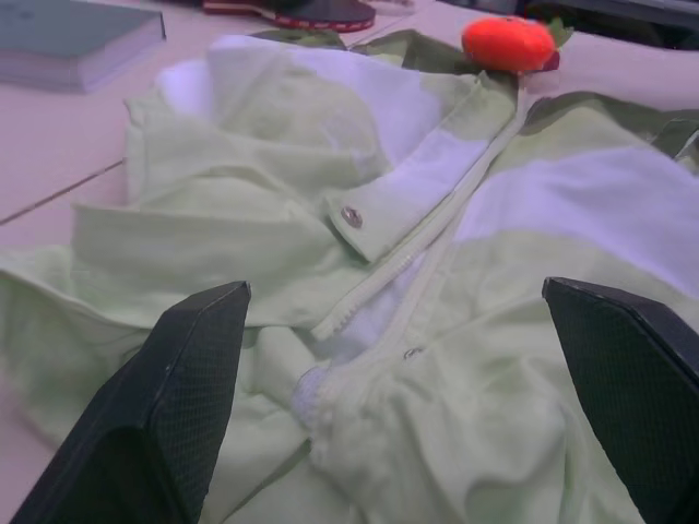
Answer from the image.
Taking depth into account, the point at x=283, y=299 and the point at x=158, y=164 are 9.2 centimeters apart.
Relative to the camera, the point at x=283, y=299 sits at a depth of 17.1 centimeters.
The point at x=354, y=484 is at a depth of 11.8 centimeters.
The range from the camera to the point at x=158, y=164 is 20.0 centimeters.
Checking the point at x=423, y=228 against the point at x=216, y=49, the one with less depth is the point at x=423, y=228.
